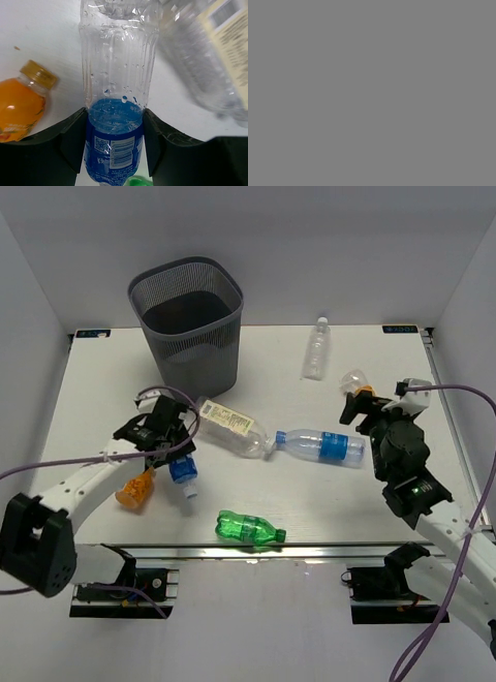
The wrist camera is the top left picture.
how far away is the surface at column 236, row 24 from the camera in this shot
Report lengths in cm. 15.0 cm
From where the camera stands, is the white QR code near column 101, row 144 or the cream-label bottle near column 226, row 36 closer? the white QR code
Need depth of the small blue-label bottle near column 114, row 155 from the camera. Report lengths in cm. 12.5 cm
